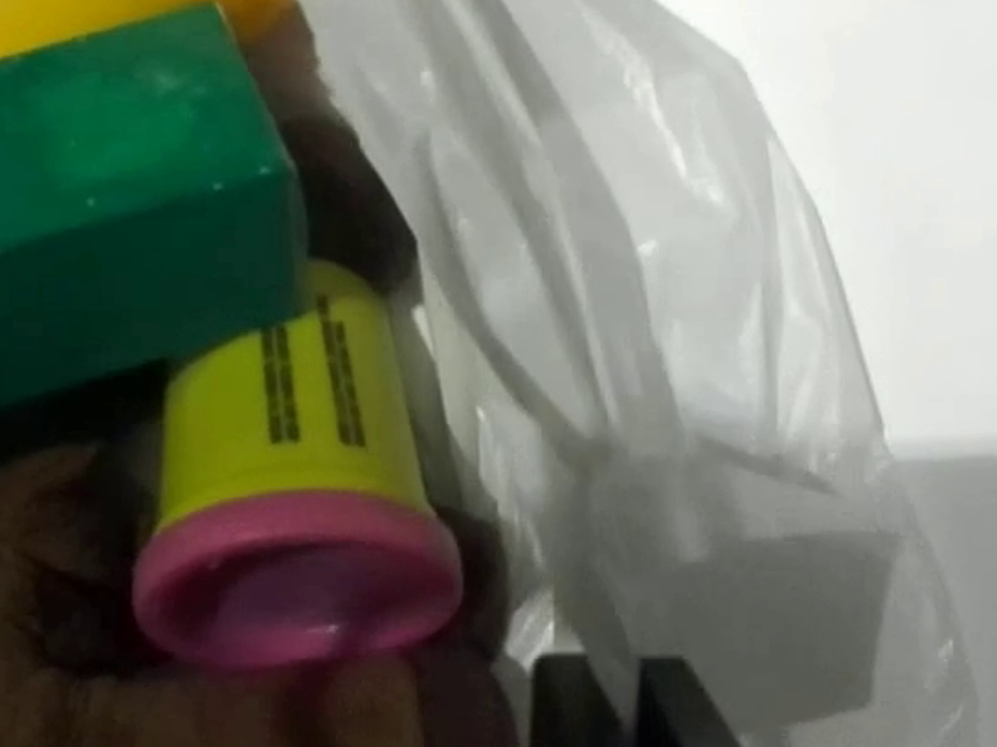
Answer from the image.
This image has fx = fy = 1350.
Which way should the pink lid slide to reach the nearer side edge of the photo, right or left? Left.
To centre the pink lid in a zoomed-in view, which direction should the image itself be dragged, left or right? Right.
